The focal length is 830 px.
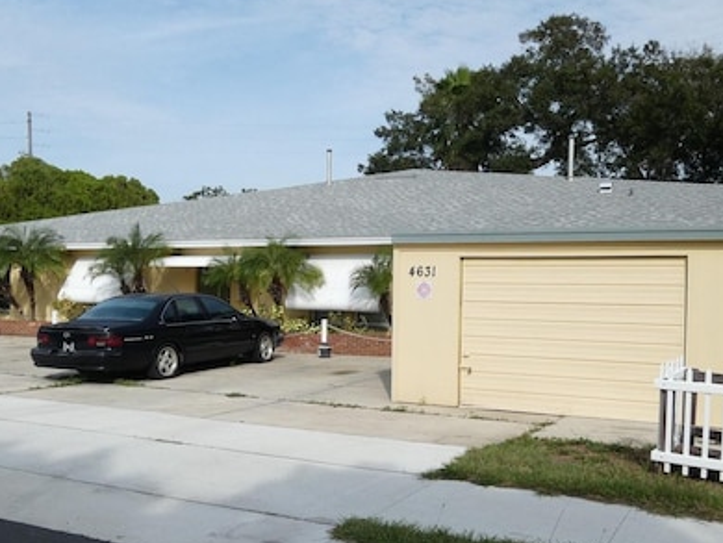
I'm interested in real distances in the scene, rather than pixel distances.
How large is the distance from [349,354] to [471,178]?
889 centimetres

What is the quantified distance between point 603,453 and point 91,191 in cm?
4237

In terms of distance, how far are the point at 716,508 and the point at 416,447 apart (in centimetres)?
303

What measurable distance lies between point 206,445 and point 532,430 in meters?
3.63

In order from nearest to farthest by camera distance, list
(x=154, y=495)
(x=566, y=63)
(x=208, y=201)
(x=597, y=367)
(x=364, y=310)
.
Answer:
1. (x=154, y=495)
2. (x=597, y=367)
3. (x=364, y=310)
4. (x=208, y=201)
5. (x=566, y=63)

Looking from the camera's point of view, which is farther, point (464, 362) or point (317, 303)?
point (317, 303)

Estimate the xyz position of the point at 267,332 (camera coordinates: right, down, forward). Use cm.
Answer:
(-188, 124, 1660)

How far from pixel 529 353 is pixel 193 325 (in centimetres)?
639

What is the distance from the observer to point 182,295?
14.6 metres

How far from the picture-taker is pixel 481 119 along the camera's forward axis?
3894 cm

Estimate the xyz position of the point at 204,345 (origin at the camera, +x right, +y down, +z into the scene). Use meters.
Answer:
(-2.79, 1.33, 14.68)

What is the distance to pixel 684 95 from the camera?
1296 inches

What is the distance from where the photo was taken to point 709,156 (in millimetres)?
33937

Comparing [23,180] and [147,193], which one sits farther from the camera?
[147,193]

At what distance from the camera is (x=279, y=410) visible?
10.5 meters

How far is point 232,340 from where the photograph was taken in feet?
50.5

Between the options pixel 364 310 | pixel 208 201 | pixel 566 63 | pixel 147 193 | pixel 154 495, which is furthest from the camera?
pixel 147 193

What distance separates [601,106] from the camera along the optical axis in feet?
119

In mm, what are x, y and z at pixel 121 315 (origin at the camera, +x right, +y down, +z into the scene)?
(-3978, 742, 13661)

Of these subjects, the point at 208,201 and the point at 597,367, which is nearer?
the point at 597,367

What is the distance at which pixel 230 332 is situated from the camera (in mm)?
15353

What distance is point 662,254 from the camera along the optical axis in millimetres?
9777

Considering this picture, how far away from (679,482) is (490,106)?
3358cm
